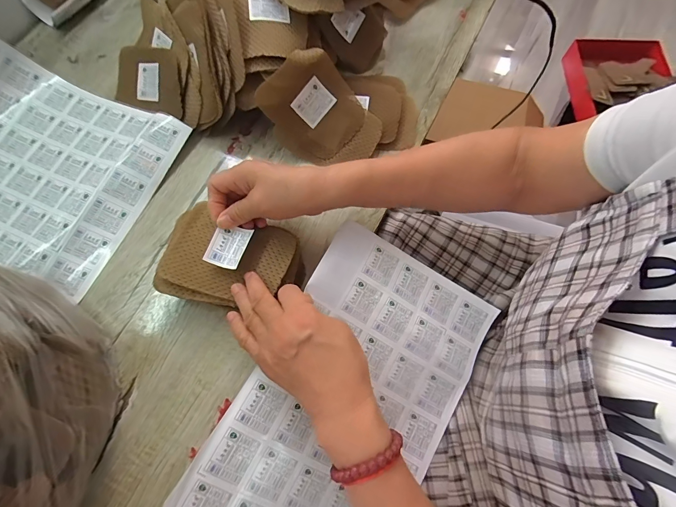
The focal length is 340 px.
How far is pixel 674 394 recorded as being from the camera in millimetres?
170

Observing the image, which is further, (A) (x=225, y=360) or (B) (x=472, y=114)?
(B) (x=472, y=114)

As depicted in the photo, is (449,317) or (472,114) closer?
(449,317)

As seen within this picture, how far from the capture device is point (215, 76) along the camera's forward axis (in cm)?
39.7

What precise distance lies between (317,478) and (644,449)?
0.26 m

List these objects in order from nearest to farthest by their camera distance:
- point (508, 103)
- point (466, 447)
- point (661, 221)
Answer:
point (661, 221) → point (466, 447) → point (508, 103)

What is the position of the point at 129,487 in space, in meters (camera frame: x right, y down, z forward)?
(-0.198, 0.222, 0.326)

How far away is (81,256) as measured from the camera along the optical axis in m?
0.40

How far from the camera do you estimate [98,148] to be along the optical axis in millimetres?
447

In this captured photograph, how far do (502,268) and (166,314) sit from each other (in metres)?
0.40

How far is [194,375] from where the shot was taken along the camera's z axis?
35.9 centimetres

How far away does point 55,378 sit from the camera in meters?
0.29

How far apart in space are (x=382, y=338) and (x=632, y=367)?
0.21 m

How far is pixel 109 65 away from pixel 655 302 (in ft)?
2.21

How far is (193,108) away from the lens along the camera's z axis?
0.43 meters

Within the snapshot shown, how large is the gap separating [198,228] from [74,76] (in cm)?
35.7

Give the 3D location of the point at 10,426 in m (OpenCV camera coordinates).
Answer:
(-0.217, 0.115, 0.227)

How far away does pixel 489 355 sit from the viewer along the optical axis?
400 millimetres

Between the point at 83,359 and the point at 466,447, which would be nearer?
the point at 83,359

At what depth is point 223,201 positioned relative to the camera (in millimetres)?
352

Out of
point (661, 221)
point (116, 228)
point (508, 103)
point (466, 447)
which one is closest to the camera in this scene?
point (661, 221)

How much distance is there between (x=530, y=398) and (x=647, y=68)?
1231mm

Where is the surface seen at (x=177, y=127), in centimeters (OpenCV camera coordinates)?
(-20.7, -16.2, 44.1)
